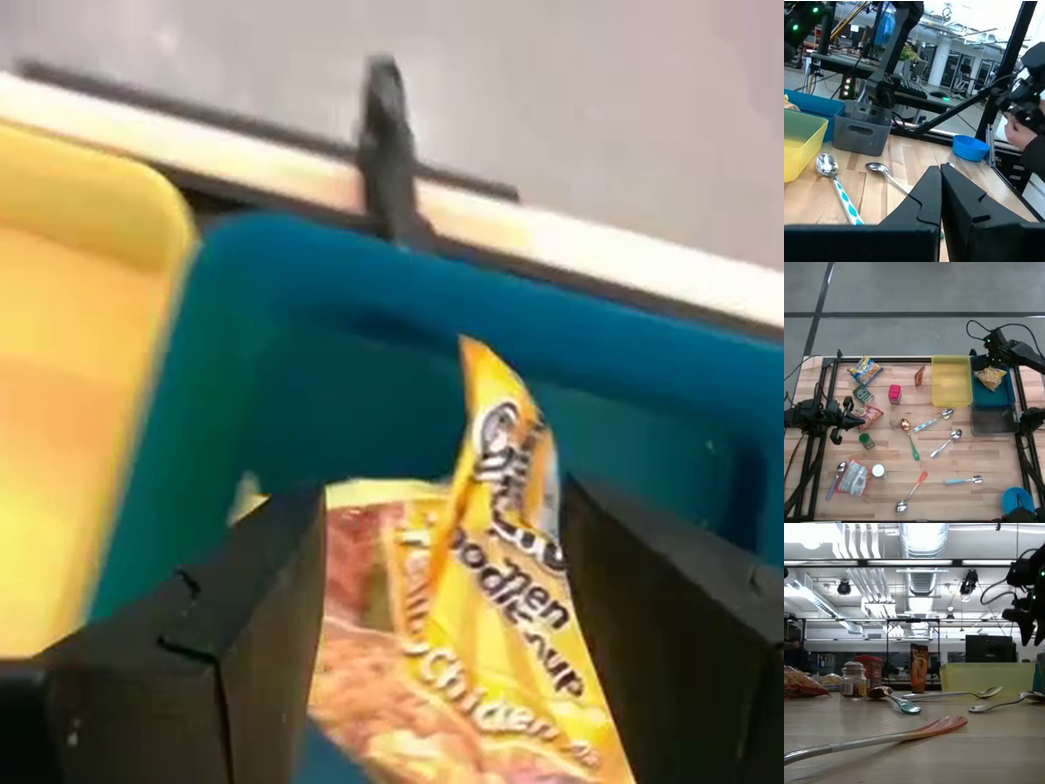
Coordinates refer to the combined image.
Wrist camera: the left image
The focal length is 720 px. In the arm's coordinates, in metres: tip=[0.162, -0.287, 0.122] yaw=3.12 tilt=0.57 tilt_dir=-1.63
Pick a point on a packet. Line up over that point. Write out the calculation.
Packet: at (494, 628)
Spot straight below the gripper: (427, 524)
Offset right in the picture ≈ 0.017 m
Offset up in the picture ≈ -0.026 m
Picture right, in the arm's axes = (cos(yaw), sin(yaw)) = (cos(3.12), sin(3.12)) = (-1.000, 0.022)
Picture up, in the arm's axes = (-sin(yaw), cos(yaw)) = (-0.022, -1.000)
Move = offset right × picture right + offset up × picture up = 0.017 × (-1.000, 0.022) + (-0.026) × (-0.022, -1.000) = (-0.016, 0.026) m
New position = tip + move = (0.162, -0.287) + (-0.016, 0.026) = (0.146, -0.261) m
Length of the move = √((-0.016)² + 0.026²) = 0.031 m
Lined up already (within 0.02 m)? 0.031 ≥ 0.02, so no
